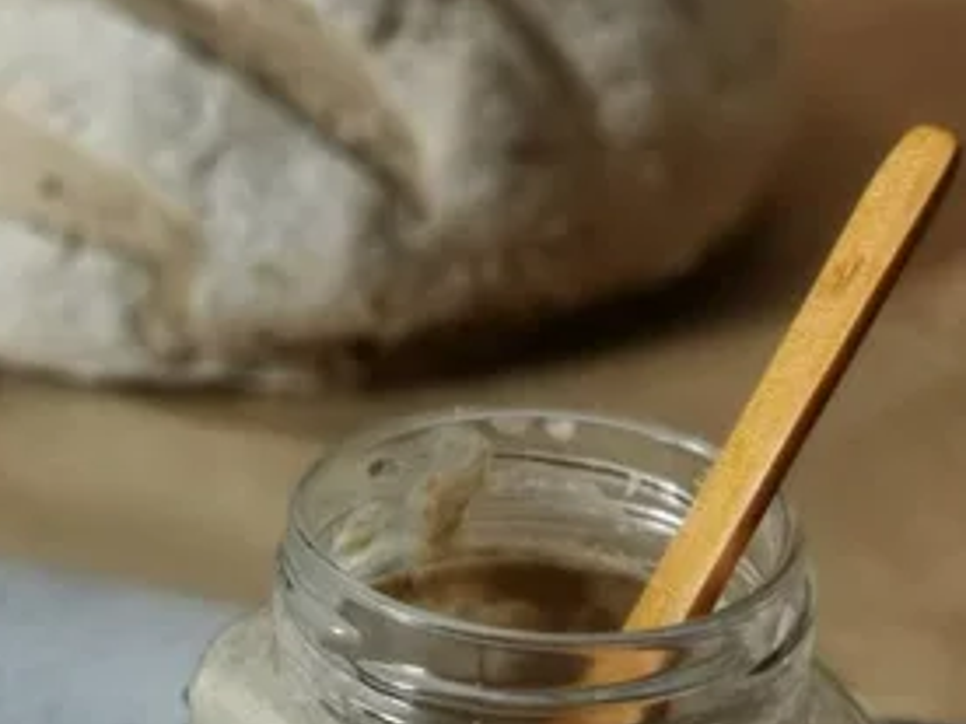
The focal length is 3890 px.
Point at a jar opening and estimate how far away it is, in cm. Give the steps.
Position in the image: (544, 522)
Opposite edges: (285, 543), (810, 606)
Apparent span = √((810 - 285)² + (606 - 543)²) = 529 px
Actual span ≈ 6.4 cm
Depth = focal length · actual span / apparent span = 3890 · 6.4 / 529 = 47.1 cm
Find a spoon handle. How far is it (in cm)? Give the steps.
Position in the image: (799, 379)
Opposite edges: (659, 624), (943, 131)
Apparent span = √((943 - 659)² + (624 - 131)²) = 569 px
Actual span ≈ 6.4 cm
Depth = focal length · actual span / apparent span = 3890 · 6.4 / 569 = 43.8 cm
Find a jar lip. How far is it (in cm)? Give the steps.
Position in the image: (523, 634)
Opposite edges: (292, 498), (799, 571)
Apparent span = √((799 - 292)² + (571 - 498)²) = 512 px
Actual span ≈ 5.8 cm
Depth = focal length · actual span / apparent span = 3890 · 5.8 / 512 = 44.1 cm
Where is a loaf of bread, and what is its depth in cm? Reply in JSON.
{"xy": [316, 89], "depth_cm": 66.2}
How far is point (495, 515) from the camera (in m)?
0.484
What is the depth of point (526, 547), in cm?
48.1
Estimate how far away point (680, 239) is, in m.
0.693
